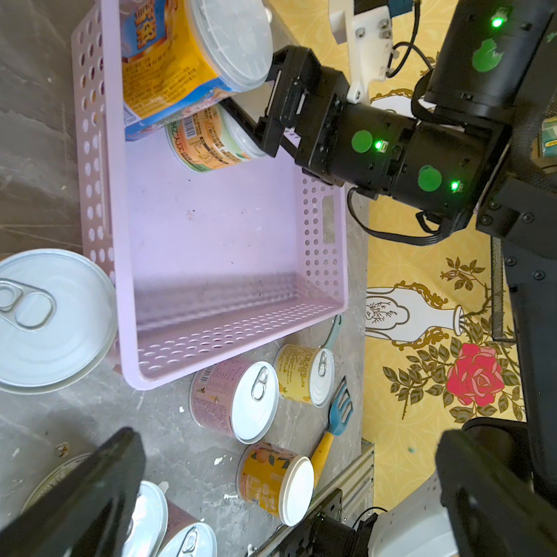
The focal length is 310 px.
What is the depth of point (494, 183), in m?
0.20
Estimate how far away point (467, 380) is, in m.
0.70
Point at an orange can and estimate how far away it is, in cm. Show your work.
Location: (275, 474)
Edges: (238, 470), (311, 496)
Span in the image = √((311 - 238)² + (496 - 470)²) = 77 px
Physical span ≈ 9.3 cm
Distance from the camera = focal length × physical span / span in the image = 310 × 9.3 / 77 = 37.4 cm
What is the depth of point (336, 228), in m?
0.46
